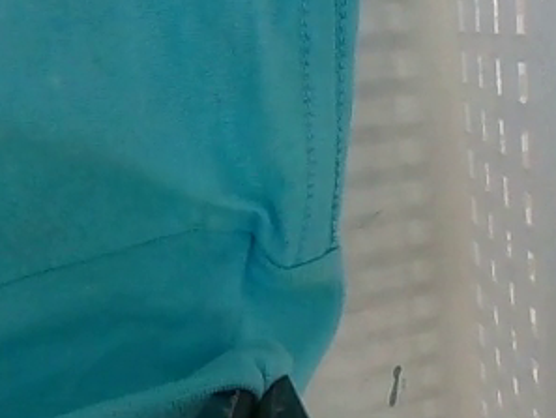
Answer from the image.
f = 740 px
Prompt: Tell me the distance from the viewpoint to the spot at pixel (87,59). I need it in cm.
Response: 14.8 centimeters.

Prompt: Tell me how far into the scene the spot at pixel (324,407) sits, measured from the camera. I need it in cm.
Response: 19.5 centimeters.

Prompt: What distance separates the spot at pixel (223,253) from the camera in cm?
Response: 16.1 centimeters.

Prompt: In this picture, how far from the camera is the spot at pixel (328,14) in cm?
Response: 15.4 centimeters.

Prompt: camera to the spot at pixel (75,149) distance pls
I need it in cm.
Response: 15.0 centimeters.

